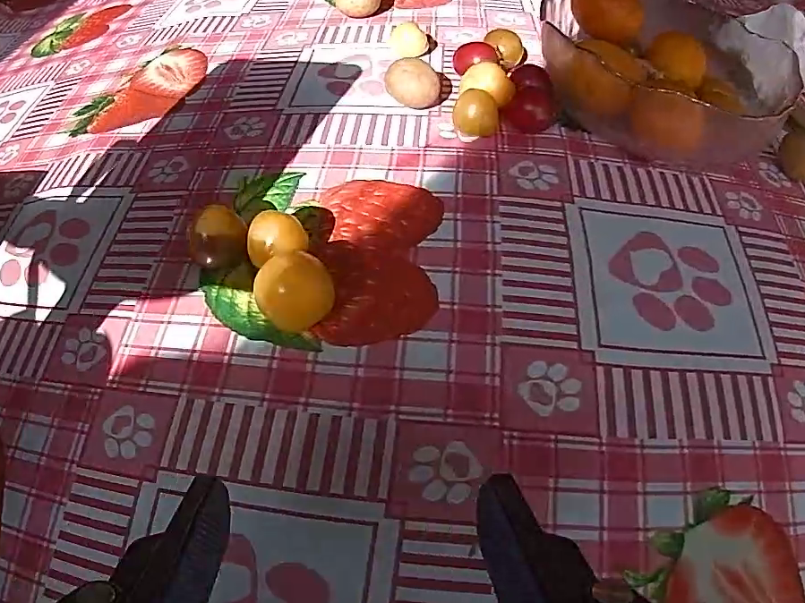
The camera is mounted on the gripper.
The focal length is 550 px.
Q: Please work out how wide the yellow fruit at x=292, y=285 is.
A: 2 cm.
